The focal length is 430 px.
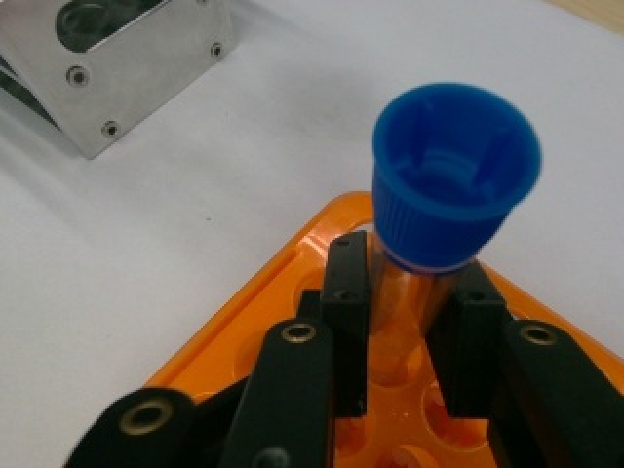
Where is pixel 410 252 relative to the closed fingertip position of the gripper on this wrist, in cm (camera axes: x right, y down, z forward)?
(-0.6, -0.4, -5.5)

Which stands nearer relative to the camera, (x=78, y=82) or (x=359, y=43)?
(x=78, y=82)

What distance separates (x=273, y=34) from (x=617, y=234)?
0.21 metres

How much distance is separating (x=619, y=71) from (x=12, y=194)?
31.8cm

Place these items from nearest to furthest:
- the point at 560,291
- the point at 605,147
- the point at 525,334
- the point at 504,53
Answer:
1. the point at 525,334
2. the point at 560,291
3. the point at 605,147
4. the point at 504,53

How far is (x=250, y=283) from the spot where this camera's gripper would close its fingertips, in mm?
39

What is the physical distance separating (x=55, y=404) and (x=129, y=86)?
136 millimetres

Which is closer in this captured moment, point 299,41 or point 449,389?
point 449,389

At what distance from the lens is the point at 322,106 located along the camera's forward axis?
220 mm

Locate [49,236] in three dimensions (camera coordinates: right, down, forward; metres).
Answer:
(-0.111, 0.001, 0.190)

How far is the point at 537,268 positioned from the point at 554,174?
53 millimetres

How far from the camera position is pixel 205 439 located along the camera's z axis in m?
0.06

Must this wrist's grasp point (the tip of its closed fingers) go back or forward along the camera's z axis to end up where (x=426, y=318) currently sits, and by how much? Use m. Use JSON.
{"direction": "back", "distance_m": 0.036}

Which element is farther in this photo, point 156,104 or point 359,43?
point 359,43

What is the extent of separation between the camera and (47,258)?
186 mm

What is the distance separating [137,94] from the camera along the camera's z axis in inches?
8.21

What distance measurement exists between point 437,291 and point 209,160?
0.16m

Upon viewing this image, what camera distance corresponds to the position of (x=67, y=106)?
18.6 centimetres

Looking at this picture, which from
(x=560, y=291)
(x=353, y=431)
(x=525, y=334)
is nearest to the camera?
(x=525, y=334)

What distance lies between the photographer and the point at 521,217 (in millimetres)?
184

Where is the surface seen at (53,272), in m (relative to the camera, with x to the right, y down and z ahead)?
(-0.104, 0.016, 0.182)

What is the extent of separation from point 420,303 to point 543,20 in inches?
10.23

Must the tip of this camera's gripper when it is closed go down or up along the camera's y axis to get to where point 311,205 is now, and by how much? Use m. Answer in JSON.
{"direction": "up", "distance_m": 0.019}

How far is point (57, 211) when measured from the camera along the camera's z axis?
196 millimetres

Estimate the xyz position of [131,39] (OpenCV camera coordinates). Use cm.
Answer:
(-7.8, -8.4, 19.1)

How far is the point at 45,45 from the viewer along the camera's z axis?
16.6 cm

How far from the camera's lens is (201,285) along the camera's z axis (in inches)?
6.93
